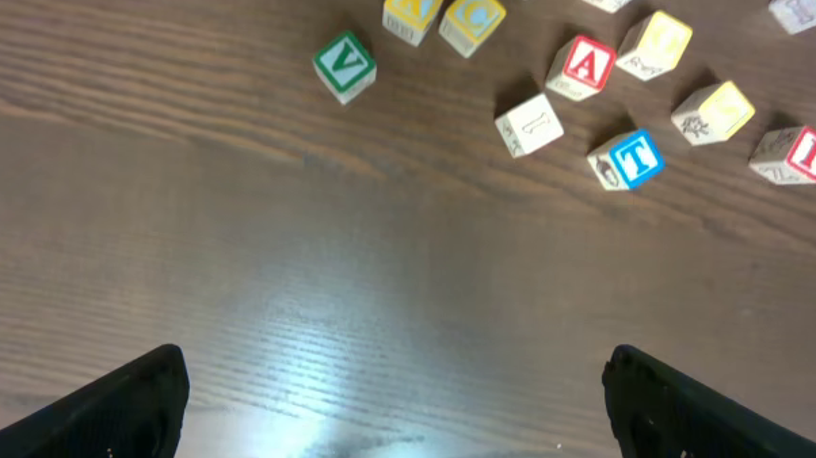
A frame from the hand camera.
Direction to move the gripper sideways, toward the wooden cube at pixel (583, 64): right.
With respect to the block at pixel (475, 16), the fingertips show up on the left side of the frame.
